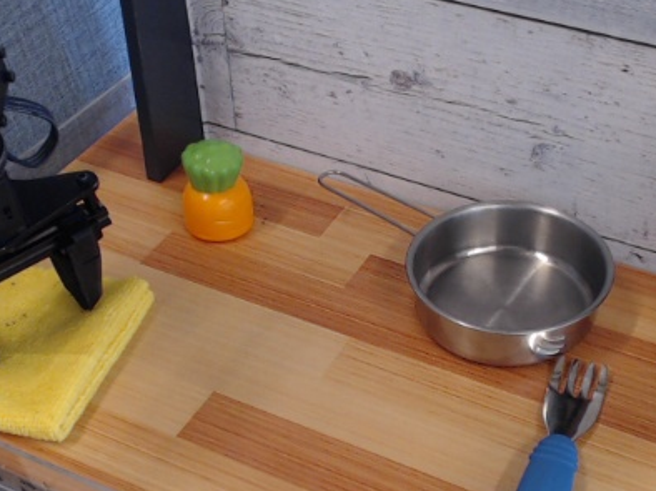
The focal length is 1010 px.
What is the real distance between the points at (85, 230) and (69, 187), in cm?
2.0
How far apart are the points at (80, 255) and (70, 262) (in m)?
0.009
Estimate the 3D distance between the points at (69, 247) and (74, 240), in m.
0.004
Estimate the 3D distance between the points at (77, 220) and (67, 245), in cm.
1.2
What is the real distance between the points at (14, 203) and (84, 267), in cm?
5.6
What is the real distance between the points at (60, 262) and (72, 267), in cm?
2.3
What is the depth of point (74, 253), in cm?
45.9
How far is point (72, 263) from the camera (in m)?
0.467
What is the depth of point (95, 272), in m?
0.478
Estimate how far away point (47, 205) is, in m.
0.442
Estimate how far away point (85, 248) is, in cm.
46.2
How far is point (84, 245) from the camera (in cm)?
45.9
